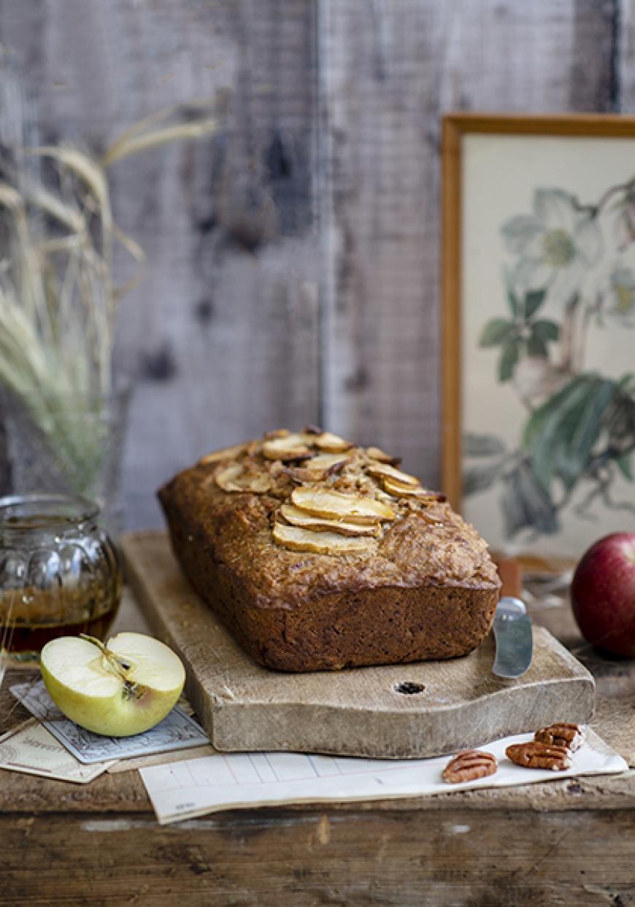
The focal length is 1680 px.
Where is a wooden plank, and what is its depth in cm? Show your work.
Pixel: (347, 692)
Opposite edges: (152, 627), (587, 721)
Apparent span = sqrt((587 - 152)^2 + (721 - 627)^2) = 445 px
Actual span ≈ 22.6 cm
Depth = focal length * actual span / apparent span = 1680 * 22.6 / 445 = 85.3 cm
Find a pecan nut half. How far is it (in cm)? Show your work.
Pixel: (539, 756)
Opposite edges: (505, 751), (571, 760)
Apparent span = sqrt((571 - 505)^2 + (760 - 751)^2) = 67 px
Actual span ≈ 3.2 cm
Depth = focal length * actual span / apparent span = 1680 * 3.2 / 67 = 80.2 cm
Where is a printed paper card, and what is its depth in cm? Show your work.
Pixel: (336, 778)
Opposite edges: (147, 789), (626, 764)
Apparent span = sqrt((626 - 147)^2 + (789 - 764)^2) = 480 px
Actual span ≈ 23.2 cm
Depth = focal length * actual span / apparent span = 1680 * 23.2 / 480 = 81.2 cm
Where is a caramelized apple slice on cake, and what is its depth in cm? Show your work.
Pixel: (320, 541)
Opposite edges: (273, 534), (376, 549)
Apparent span = sqrt((376 - 273)^2 + (549 - 534)^2) = 104 px
Actual span ≈ 5.5 cm
Depth = focal length * actual span / apparent span = 1680 * 5.5 / 104 = 88.8 cm
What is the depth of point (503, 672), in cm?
86.4
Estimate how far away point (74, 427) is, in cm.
110.4
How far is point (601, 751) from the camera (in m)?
0.842
